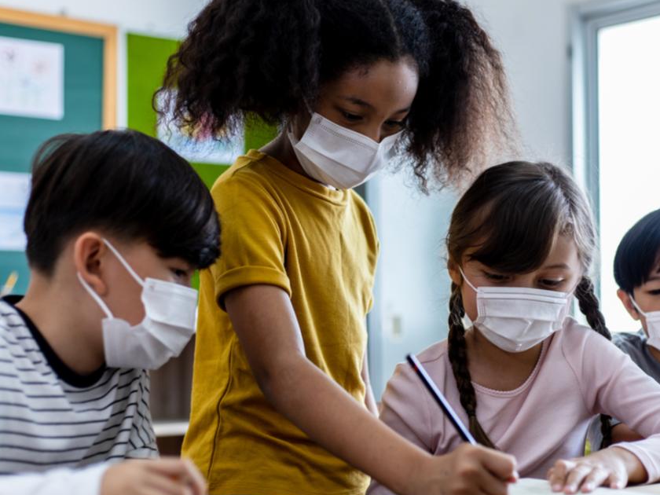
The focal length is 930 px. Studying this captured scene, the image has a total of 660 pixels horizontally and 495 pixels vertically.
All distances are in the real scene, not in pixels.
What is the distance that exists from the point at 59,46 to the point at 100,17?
0.58 feet

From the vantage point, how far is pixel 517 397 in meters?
1.31

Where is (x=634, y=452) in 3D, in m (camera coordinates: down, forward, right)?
(0.24, 1.08, 0.36)

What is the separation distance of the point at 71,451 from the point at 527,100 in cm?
280

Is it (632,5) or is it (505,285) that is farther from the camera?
(632,5)

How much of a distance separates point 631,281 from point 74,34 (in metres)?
2.23

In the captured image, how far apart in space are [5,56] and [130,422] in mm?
2355

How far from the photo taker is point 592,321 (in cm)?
146

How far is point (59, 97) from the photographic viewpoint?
10.5 feet

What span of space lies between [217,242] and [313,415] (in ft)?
0.76

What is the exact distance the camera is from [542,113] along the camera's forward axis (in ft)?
11.3

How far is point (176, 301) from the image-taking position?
1009 mm

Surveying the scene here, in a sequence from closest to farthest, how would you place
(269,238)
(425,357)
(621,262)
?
(269,238)
(425,357)
(621,262)

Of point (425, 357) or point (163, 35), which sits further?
point (163, 35)

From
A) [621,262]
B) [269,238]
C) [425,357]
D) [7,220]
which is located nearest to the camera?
[269,238]

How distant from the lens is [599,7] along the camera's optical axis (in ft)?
11.1

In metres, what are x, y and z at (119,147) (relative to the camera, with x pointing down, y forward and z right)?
(-0.11, 1.04, -0.24)

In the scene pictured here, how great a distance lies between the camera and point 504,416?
1300 millimetres

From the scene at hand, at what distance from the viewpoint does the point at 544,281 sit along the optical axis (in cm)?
133

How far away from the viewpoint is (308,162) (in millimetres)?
1273

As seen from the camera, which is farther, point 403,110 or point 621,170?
point 621,170

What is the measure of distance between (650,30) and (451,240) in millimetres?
2281

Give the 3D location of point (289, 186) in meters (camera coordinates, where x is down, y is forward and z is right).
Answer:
(-0.08, 1.27, -0.06)
